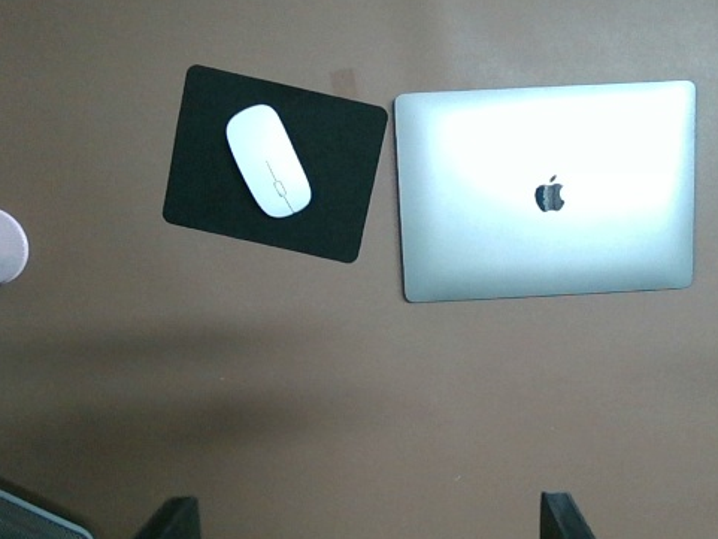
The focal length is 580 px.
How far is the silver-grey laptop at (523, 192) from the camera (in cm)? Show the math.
True size ≈ 30.0 cm
Opposite edges: (400, 198), (692, 184)
Size in the image = √((692 − 400)² + (198 − 184)²) = 292 px
Distance = focal length × true size ÷ size in the image = 580 × 30.0 ÷ 292 = 59.6 cm
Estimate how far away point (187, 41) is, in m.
0.572
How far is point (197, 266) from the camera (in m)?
0.604
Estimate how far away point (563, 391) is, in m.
0.625
